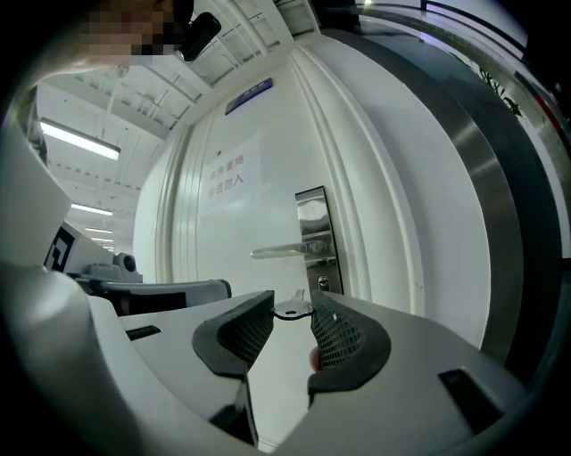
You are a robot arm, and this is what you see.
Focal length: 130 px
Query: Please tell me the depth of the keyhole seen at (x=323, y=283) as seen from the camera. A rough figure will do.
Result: Seen from the camera, the keyhole seen at (x=323, y=283) lies at a depth of 24 centimetres.
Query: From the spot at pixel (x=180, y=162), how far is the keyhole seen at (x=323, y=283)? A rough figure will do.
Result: The actual distance between the spot at pixel (x=180, y=162) and the keyhole seen at (x=323, y=283) is close to 99 centimetres.
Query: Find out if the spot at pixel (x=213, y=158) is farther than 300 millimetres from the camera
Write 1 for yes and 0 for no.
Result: 1
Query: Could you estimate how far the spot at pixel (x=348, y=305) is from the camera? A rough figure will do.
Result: In this image, the depth of the spot at pixel (x=348, y=305) is roughly 7 centimetres.
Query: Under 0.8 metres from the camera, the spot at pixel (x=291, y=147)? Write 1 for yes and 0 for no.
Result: 1
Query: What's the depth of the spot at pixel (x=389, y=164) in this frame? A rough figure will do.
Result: Relative to the camera, the spot at pixel (x=389, y=164) sits at a depth of 19 centimetres.
